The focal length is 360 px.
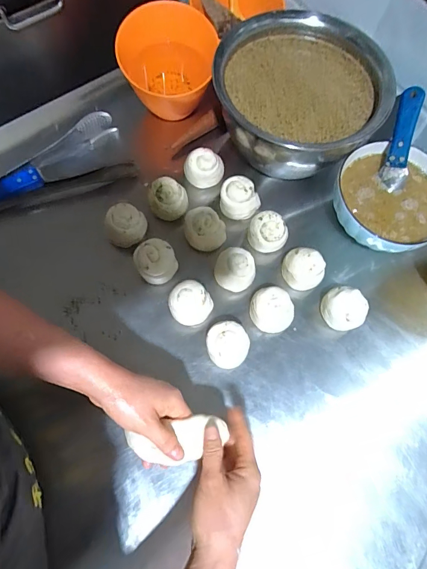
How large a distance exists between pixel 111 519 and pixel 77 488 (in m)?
0.065

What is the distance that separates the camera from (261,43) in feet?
1.970

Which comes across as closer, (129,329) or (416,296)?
(129,329)

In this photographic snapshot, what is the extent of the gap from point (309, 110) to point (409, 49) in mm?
171

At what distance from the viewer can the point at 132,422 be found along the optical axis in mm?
365

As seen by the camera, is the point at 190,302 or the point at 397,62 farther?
the point at 397,62

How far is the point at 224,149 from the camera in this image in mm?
696

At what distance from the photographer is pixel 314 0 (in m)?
0.636

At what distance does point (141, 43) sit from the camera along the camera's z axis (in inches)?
25.17

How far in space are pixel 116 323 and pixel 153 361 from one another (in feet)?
0.256

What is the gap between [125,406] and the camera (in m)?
0.362

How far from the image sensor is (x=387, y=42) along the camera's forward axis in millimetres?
573

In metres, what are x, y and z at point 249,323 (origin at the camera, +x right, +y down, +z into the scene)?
(0.054, 0.060, 0.545)

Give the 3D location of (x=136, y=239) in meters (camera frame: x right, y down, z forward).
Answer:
(-0.116, -0.067, 0.547)

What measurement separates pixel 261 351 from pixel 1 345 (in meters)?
0.330

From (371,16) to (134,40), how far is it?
0.387 m

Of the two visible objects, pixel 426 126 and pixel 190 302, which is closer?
pixel 190 302

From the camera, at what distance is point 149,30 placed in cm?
62.1

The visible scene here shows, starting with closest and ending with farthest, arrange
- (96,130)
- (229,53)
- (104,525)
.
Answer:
(104,525) < (229,53) < (96,130)

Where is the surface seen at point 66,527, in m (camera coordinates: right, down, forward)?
(-0.201, 0.335, 0.489)

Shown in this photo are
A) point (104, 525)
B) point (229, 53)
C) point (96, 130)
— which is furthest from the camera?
point (96, 130)

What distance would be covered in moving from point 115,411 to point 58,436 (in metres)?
0.228

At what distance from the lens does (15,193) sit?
22.45 inches
